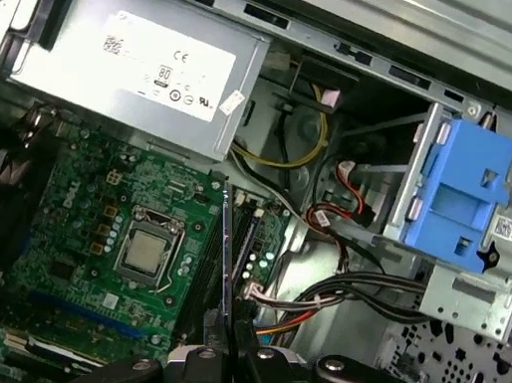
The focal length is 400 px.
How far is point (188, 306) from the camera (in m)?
0.370
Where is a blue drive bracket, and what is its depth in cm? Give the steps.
Position in the image: (465, 170)
Endpoints: (439, 257), (485, 129)
Size in the image = sqrt((485 - 439)**2 + (257 - 129)**2) = 136 px
Physical size ~ 8.0 cm
Depth = focal length * physical size / size in the image = 400 * 8.0 / 136 = 23.5 cm
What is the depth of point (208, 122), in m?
0.233
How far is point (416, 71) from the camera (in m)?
0.228
